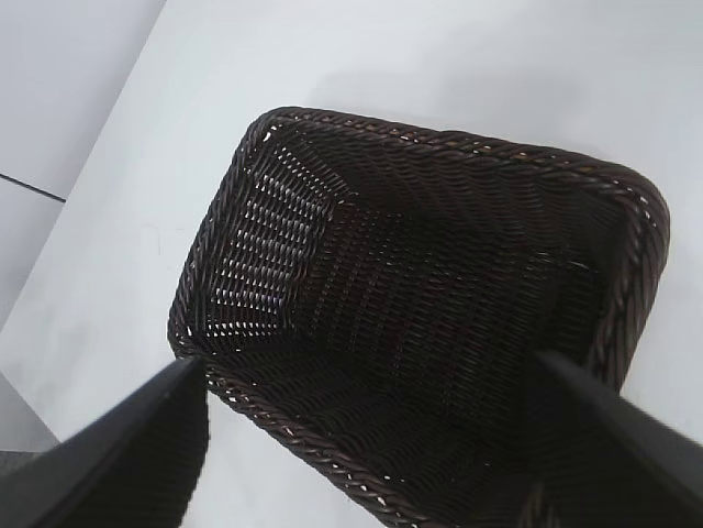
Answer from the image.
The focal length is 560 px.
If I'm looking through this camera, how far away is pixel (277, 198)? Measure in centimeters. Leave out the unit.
43.8

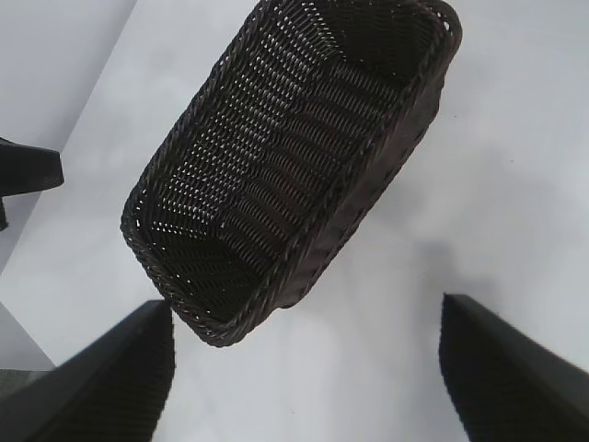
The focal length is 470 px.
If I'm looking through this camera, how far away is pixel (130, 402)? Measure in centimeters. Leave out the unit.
9.5

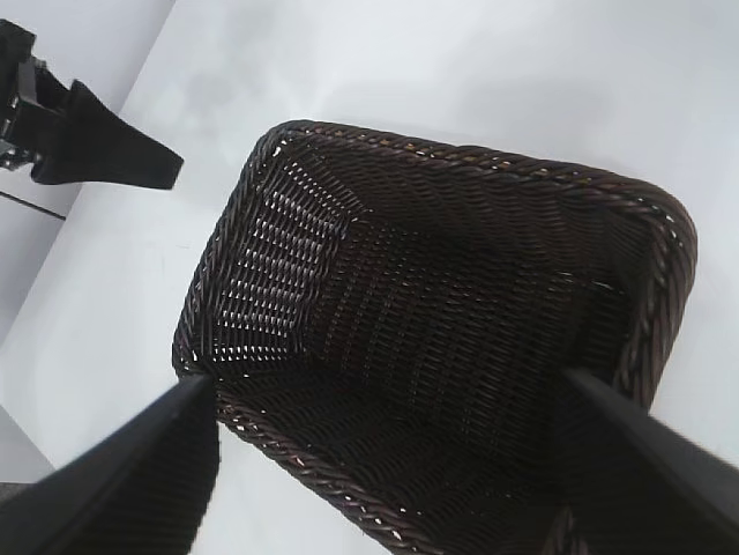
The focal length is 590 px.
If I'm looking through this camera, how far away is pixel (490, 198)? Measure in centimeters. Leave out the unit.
32.1

